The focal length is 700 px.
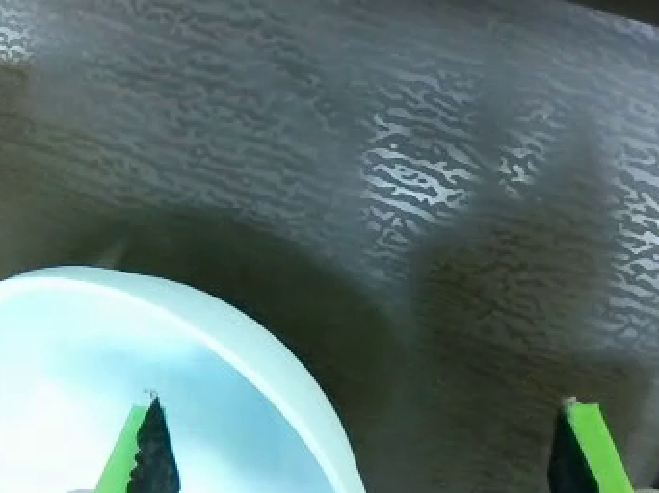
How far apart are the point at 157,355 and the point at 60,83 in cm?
7.5

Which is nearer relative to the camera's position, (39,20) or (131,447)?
(131,447)

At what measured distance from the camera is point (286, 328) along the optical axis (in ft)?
0.56

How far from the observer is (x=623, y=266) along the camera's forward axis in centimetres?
14.9

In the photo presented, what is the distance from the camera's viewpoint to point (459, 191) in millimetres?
154

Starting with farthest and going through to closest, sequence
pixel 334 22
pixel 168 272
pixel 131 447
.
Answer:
pixel 168 272
pixel 334 22
pixel 131 447

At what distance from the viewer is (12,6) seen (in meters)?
0.17

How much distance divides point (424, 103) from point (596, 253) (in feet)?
0.17

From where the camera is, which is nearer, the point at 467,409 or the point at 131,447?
the point at 131,447

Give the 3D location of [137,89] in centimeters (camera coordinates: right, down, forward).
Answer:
(-4.8, -3.9, 16.7)

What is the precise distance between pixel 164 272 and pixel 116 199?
0.02 meters

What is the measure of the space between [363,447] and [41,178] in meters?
0.11

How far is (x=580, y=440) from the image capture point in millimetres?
114

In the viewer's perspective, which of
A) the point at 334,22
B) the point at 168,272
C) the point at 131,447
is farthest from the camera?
the point at 168,272

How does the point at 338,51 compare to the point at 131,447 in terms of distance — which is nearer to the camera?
the point at 131,447

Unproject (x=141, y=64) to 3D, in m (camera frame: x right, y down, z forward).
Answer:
(-0.047, -0.045, 0.165)

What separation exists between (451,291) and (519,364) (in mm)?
24

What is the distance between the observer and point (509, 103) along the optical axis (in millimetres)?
148

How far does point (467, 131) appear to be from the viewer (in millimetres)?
151

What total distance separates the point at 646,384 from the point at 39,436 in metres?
0.15

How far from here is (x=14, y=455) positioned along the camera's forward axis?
166 mm

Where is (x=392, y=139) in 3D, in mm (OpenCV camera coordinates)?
(14, -24, 155)

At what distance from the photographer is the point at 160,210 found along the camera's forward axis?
173 mm
